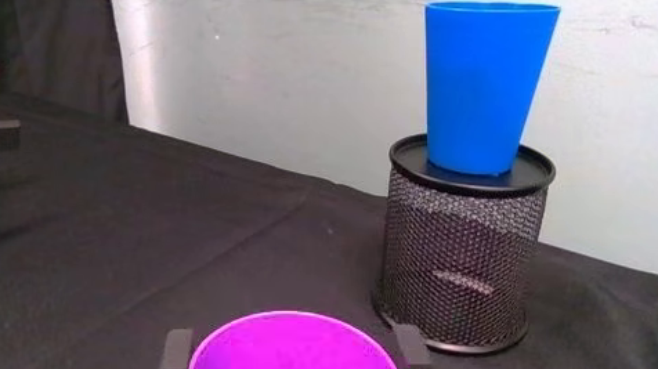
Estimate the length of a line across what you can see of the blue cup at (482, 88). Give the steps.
Real size ≈ 4.9 cm
Opposite edges: (428, 87), (534, 90)
Apparent size = √((534 − 428)² + (90 − 87)²) = 106 px
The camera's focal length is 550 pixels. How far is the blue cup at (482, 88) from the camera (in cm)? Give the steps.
Depth = focal length × real size / apparent size = 550 × 4.9 / 106 = 25.4 cm
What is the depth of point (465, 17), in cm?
24.9
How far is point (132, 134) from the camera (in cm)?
64.3
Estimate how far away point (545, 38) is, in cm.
25.0
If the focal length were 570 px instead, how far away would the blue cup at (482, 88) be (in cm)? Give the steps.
Depth = focal length × real size / apparent size = 570 × 4.9 / 106 = 26.3 cm
